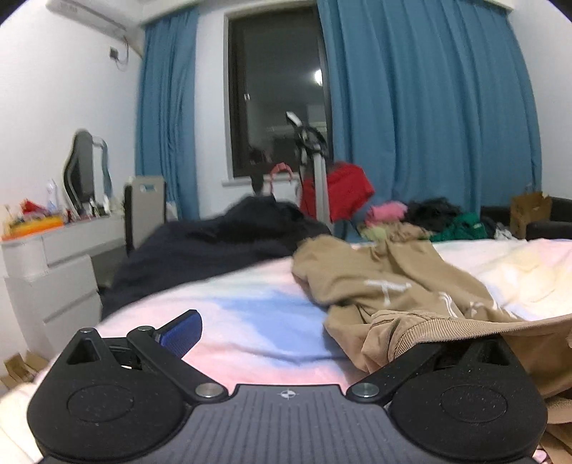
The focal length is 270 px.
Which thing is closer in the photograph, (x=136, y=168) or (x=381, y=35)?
(x=381, y=35)

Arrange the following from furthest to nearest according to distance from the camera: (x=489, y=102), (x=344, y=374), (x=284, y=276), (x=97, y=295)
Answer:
(x=489, y=102) > (x=97, y=295) > (x=284, y=276) > (x=344, y=374)

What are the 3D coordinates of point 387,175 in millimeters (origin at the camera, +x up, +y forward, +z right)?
(429, 1454, 581)

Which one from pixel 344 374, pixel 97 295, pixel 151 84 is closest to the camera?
pixel 344 374

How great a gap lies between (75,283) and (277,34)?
6.756ft

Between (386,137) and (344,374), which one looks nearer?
(344,374)

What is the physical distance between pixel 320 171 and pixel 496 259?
2.665ft

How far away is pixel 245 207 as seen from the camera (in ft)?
1.775

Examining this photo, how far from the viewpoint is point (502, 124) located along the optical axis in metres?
1.239

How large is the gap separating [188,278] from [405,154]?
1.439 m

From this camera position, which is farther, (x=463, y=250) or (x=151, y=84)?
(x=151, y=84)

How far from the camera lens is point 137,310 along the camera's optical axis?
1.271 feet

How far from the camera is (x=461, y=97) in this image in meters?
1.279

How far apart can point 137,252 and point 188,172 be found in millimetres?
1398

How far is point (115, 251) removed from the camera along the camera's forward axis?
111.8 centimetres

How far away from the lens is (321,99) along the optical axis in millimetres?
1619

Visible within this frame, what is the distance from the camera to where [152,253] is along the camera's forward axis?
472mm

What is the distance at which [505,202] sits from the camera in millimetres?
1371

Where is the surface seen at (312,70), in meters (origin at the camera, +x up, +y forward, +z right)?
(1.252, 1.574, 0.171)

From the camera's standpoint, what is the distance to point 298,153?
113.4cm

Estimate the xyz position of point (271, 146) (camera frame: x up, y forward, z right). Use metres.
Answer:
(0.710, 1.772, -0.122)

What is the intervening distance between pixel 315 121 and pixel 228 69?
76.2 centimetres

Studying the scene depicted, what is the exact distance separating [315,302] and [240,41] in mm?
2112
